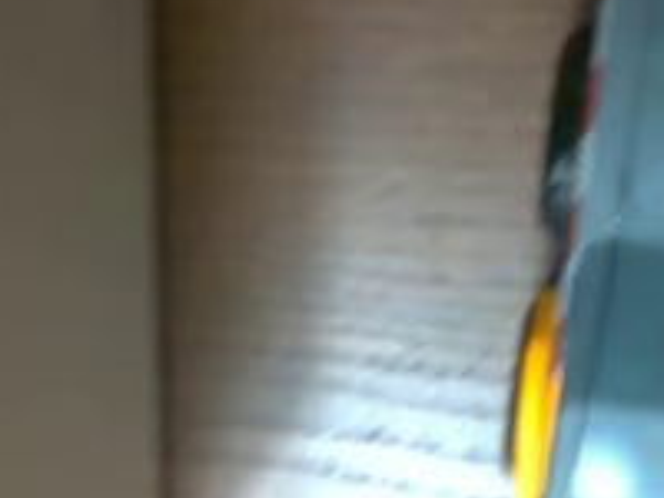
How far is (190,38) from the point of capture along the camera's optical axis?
198 millimetres

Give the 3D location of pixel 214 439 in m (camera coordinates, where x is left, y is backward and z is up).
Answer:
(0.022, -0.217, -0.038)

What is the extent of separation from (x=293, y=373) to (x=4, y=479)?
0.199ft

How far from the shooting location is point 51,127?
169 mm

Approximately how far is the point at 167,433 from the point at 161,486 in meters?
0.011

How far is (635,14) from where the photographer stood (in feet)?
0.379

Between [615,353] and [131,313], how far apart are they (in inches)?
4.25

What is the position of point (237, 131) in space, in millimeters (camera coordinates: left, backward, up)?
(15, -200, 20)

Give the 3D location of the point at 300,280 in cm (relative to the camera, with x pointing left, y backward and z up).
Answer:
(0.5, -20.4, -0.6)

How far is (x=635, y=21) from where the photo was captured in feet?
0.380

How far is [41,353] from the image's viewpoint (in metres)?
0.171

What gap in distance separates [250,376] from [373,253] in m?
0.035

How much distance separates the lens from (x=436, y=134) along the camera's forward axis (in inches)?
7.46

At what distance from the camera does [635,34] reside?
0.116m

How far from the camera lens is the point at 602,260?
121 mm

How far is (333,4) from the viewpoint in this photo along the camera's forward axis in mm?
189

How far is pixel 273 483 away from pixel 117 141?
72 mm

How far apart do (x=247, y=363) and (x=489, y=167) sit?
6.0cm
